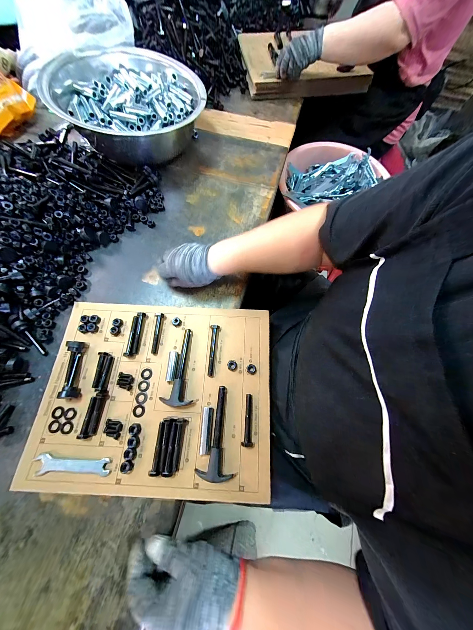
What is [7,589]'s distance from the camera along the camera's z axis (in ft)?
0.873

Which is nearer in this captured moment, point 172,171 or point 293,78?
point 172,171

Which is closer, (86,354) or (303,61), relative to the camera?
(86,354)

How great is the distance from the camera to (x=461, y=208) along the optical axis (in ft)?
0.516

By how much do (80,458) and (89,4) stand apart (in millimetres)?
1063

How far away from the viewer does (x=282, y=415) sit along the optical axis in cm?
33.2

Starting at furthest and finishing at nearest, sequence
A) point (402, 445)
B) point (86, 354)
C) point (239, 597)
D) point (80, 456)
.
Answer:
point (86, 354)
point (80, 456)
point (239, 597)
point (402, 445)

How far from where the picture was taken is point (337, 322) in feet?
0.755

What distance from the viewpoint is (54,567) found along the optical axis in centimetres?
27.1

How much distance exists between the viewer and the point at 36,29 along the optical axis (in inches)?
22.02

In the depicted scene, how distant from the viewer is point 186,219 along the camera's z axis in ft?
1.568

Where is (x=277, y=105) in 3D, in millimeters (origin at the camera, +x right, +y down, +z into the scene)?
(131, -672, 644)

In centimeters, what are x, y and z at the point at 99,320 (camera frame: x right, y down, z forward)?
(-26.3, 1.0, 38.6)

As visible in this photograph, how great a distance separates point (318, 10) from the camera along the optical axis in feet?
2.898

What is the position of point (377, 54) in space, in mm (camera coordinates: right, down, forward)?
(382, -707, 545)

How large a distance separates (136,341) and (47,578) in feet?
1.068

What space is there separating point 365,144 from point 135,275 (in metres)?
1.004

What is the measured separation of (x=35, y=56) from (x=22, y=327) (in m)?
0.799

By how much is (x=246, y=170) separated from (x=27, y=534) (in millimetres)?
803

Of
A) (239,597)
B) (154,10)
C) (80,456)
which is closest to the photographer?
(239,597)

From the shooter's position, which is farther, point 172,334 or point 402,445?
point 172,334

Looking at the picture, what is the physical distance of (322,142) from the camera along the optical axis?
2.272 feet

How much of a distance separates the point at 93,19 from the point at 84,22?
30mm
